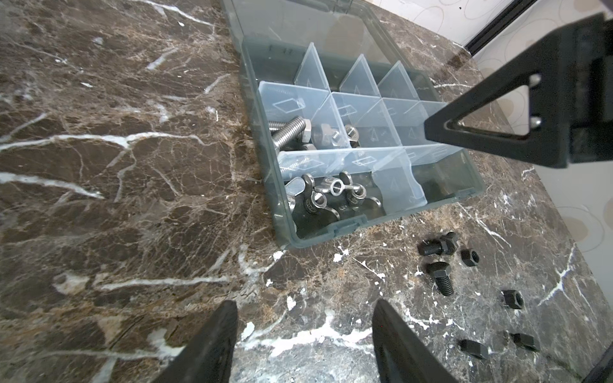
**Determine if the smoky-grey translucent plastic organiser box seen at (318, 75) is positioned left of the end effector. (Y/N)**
N

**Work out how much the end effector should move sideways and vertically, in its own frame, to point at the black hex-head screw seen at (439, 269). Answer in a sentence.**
It's 6.3 inches to the right and 4.1 inches down in the gripper's frame.

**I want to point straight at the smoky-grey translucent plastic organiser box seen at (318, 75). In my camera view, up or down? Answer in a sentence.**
Camera frame says up.

